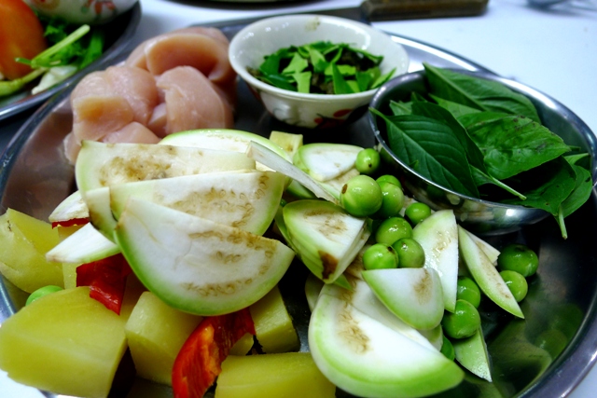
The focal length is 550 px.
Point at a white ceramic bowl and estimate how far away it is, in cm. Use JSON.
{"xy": [299, 35], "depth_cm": 29.6}
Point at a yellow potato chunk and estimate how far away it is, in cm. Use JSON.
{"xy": [157, 336], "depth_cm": 16.6}
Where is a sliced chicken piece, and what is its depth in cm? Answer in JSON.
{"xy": [189, 55], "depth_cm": 27.8}
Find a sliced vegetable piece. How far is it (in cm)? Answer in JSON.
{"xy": [199, 259], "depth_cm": 16.4}
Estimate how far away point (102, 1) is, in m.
0.32
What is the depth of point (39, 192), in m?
0.23
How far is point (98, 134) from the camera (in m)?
0.25
